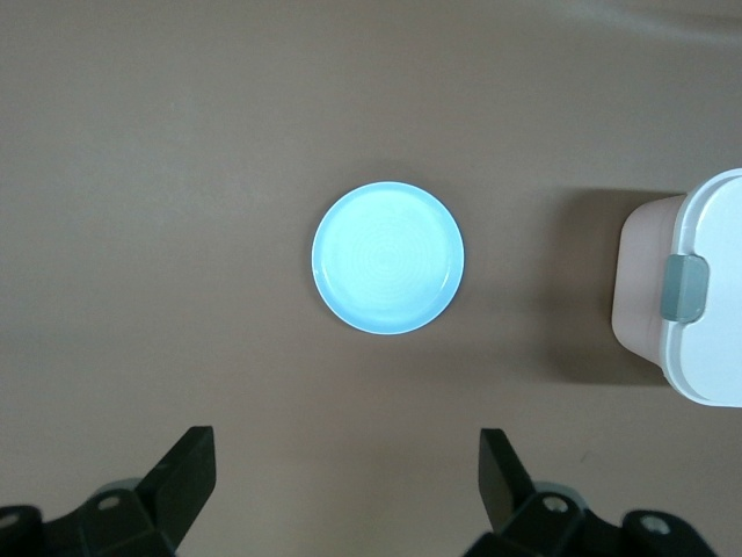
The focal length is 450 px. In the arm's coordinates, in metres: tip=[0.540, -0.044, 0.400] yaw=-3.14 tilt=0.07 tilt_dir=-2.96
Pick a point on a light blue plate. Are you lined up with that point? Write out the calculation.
Light blue plate: pixel (387, 250)
Going straight down, the gripper lands at: (345, 310)
Offset right in the image ≈ 0.054 m
Offset up in the image ≈ 0.074 m
Image right, in the arm's axes = (cos(yaw), sin(yaw)) = (cos(-3.14), sin(-3.14)) = (-1.000, -0.002)
Image up, in the arm's axes = (-sin(yaw), cos(yaw)) = (0.002, -1.000)
Move = offset right × image right + offset up × image up = 0.054 × (-1.000, -0.002) + 0.074 × (0.002, -1.000) = (-0.054, -0.074) m
New position = tip + move = (0.540, -0.044) + (-0.054, -0.074) = (0.486, -0.118) m
Length of the move = √((-0.054)² + (-0.074)²) = 0.092 m
Lined up (within 0.02 m)? 0.092 ≥ 0.02, so no
